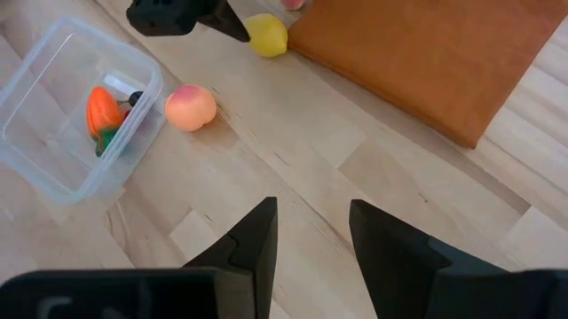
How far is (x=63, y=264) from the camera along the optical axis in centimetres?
33.8

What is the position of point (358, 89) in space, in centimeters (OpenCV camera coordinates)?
(8.2, -8.1, 31.6)

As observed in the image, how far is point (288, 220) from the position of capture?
302 millimetres

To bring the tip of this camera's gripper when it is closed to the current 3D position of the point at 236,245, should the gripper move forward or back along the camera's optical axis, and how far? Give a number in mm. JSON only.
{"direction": "back", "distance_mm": 41}

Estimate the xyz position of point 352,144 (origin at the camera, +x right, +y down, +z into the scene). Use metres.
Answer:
(0.074, -0.019, 0.306)

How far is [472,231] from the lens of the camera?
10.66 inches

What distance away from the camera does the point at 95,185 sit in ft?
0.925

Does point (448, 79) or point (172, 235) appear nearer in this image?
point (448, 79)

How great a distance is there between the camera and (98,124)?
12.50 inches

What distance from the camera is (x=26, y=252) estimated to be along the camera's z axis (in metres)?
0.351

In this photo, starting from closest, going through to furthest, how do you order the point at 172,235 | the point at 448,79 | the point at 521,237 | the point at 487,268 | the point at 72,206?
the point at 487,268
the point at 521,237
the point at 448,79
the point at 172,235
the point at 72,206

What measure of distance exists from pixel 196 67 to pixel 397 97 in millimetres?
240

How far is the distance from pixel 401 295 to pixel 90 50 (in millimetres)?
472

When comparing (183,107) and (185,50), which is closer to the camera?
(183,107)

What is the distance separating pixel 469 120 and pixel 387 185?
0.102 metres

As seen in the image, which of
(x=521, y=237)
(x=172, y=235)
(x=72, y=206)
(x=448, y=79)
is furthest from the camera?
(x=72, y=206)

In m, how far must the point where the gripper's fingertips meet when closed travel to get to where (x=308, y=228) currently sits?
0.194

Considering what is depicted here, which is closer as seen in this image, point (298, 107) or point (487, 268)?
point (487, 268)

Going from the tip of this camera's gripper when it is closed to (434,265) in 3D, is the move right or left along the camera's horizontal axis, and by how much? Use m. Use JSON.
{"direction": "right", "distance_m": 0.021}

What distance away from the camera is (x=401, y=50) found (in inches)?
12.24

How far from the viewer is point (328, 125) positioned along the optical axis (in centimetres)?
31.4

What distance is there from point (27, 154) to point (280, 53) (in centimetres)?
36.1

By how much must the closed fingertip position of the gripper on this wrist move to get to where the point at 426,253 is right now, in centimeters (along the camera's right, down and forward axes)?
(2.2, 0.2, -4.4)

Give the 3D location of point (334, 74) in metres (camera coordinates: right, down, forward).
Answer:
(0.057, -0.099, 0.324)

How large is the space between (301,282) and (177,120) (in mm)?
210

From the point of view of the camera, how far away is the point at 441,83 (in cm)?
29.6

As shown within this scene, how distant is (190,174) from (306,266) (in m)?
0.164
